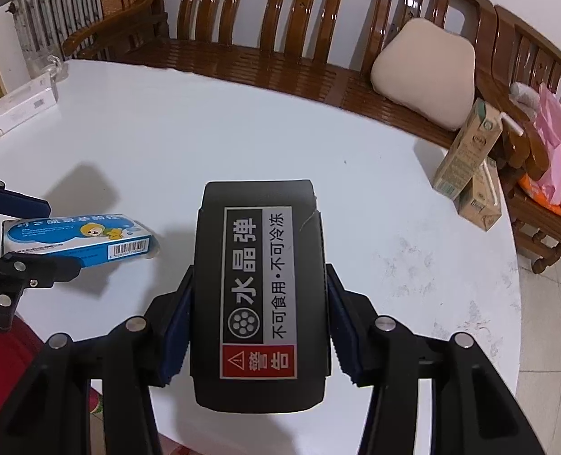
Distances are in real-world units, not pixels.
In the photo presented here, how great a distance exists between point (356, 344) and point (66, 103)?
0.598m

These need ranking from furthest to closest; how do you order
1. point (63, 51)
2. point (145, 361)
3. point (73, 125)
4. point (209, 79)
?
point (63, 51) → point (209, 79) → point (73, 125) → point (145, 361)

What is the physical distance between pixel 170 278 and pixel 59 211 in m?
0.178

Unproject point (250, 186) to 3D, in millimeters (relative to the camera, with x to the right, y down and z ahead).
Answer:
(-13, -17, 116)

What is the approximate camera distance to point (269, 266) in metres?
0.103

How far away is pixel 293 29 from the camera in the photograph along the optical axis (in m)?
0.966

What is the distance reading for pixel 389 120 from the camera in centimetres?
86.4

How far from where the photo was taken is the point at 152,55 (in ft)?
3.401

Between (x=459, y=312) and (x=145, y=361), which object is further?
(x=459, y=312)

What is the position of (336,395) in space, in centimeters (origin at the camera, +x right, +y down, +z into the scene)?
(4.8, 14.0, 19.6)

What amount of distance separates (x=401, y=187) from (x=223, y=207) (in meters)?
0.289

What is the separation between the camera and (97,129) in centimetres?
34.1

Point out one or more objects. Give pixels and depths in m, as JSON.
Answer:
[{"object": "big brown wooden bench", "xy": [307, 49], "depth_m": 1.058}]

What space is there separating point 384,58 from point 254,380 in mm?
1097

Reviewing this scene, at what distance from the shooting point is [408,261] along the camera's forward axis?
0.897 ft

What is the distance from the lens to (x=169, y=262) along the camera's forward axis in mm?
246

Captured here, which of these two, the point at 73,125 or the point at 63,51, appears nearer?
the point at 73,125

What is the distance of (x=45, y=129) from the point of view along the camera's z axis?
13.19 inches
